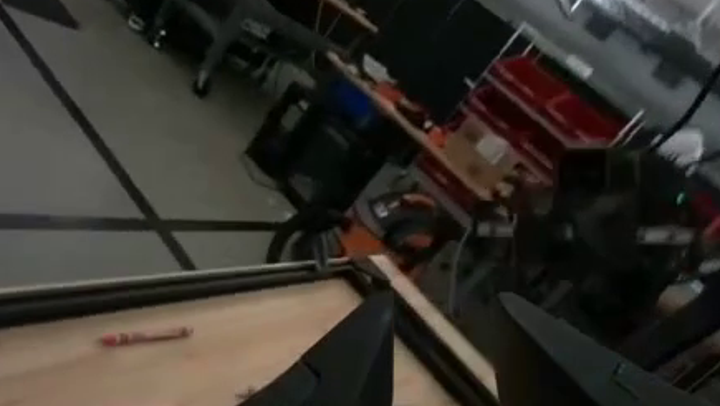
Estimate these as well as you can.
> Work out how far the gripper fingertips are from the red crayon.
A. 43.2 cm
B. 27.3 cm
A. 43.2 cm
